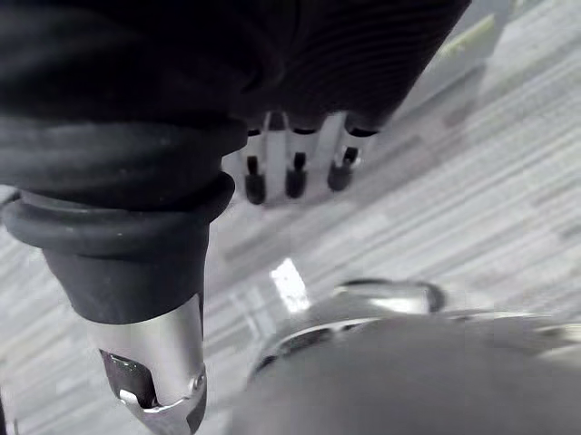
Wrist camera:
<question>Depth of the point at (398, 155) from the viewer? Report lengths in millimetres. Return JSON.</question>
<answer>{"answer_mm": 580}</answer>
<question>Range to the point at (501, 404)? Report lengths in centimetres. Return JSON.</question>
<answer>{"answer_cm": 14.3}</answer>
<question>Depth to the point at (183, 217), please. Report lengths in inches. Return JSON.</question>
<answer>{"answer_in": 2.4}</answer>
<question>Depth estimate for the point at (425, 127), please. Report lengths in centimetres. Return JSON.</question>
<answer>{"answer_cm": 57.0}</answer>
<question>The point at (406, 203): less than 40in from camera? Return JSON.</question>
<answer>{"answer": true}</answer>
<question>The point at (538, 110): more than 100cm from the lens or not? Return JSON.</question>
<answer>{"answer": false}</answer>
